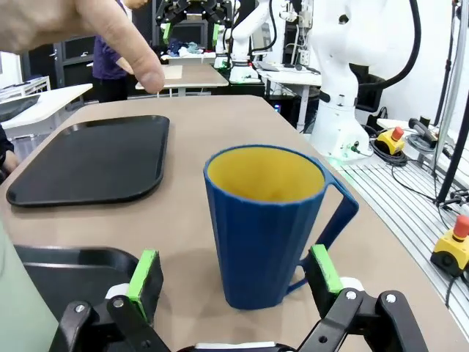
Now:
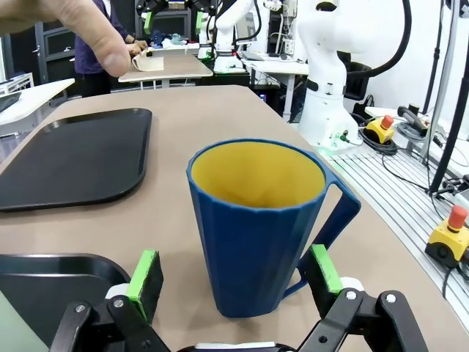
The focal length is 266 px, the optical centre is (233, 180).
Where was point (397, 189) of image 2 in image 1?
[405, 199]
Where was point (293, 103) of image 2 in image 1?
[307, 114]
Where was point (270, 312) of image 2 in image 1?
[274, 305]
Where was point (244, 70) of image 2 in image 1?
[259, 80]
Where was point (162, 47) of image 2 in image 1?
[178, 55]
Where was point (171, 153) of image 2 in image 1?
[188, 159]
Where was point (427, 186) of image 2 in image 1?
[434, 197]
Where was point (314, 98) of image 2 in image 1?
[326, 109]
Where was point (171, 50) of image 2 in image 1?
[188, 58]
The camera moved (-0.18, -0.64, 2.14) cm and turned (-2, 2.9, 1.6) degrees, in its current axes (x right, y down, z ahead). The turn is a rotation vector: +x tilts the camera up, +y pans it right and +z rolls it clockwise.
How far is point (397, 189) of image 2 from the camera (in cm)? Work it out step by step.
Same point in image 1: (405, 199)
Lens distortion: too large to triangulate
Depth by eye ≈ 60.5 cm
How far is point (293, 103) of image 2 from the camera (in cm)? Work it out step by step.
Same point in image 1: (307, 114)
Lens distortion: small
Corrected for the turn = (307, 114) rotated by (2, -2.9, -1.6) degrees = (291, 103)
Parallax in x = 291 - 293 = -2 px, too small to triangulate
Depth by eye ≈ 235.8 cm
